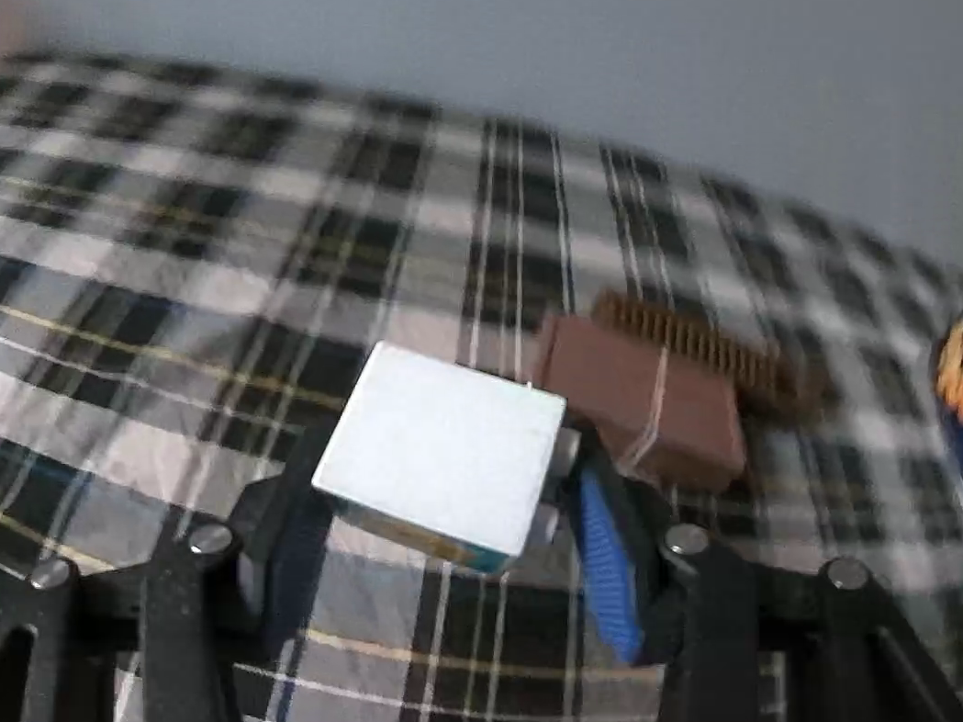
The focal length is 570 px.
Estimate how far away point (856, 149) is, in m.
0.307
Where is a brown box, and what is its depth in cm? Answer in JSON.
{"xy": [641, 410], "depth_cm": 15.8}
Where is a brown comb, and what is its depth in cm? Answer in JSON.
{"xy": [702, 352], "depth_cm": 19.2}
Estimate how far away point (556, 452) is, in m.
0.101
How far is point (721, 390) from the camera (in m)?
0.174
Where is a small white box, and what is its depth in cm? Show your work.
Pixel: (443, 453)
Edge pixels: (341, 416), (545, 484)
Span in the image = √((545 − 341)² + (484 − 416)²) = 215 px
True span ≈ 3.8 cm
Distance from the camera = focal length × true span / span in the image = 570 × 3.8 / 215 = 10.1 cm
